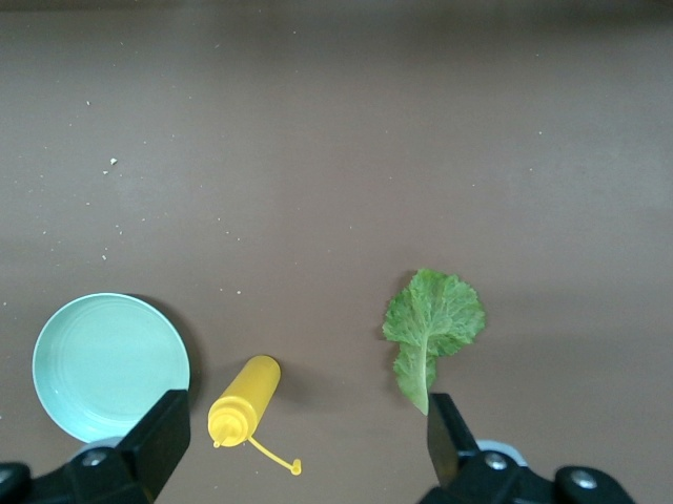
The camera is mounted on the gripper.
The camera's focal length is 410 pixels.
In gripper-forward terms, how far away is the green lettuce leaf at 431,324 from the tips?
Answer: Roughly 12.8 inches
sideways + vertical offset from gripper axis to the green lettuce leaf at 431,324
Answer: Right: 5.0 inches, down: 2.6 inches
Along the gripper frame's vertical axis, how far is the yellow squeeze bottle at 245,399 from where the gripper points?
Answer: Down: 4.3 inches
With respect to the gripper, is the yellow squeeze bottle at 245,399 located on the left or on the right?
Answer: Left
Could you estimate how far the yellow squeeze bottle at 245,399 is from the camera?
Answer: Roughly 15.6 inches
